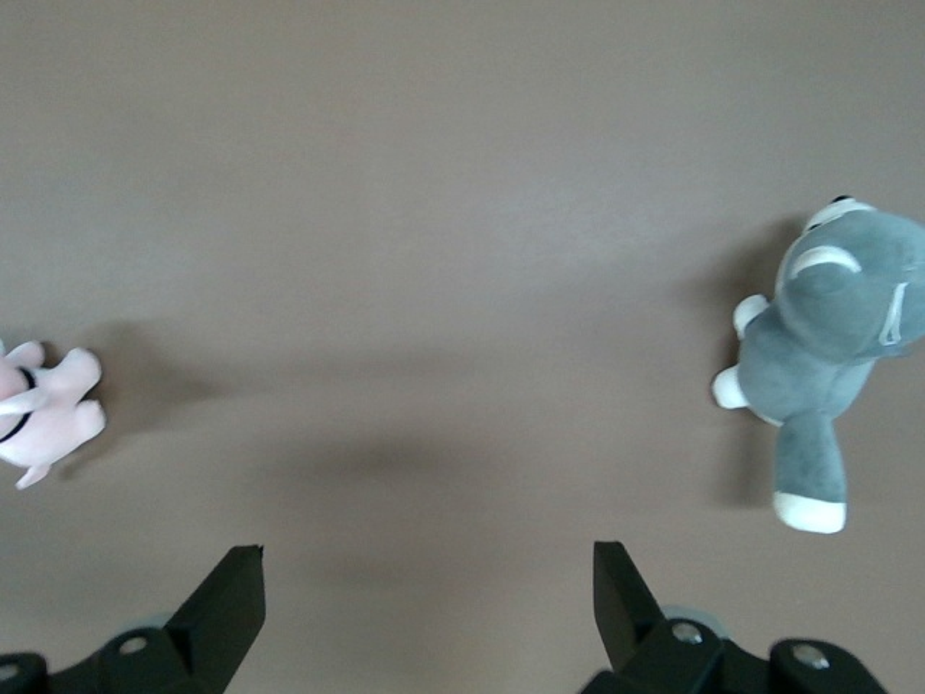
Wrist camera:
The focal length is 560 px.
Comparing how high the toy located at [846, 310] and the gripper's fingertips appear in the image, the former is higher.
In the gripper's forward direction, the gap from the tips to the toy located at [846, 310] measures 10 inches.
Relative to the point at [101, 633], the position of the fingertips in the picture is higher.
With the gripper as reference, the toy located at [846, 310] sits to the right.
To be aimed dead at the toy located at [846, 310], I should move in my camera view up.
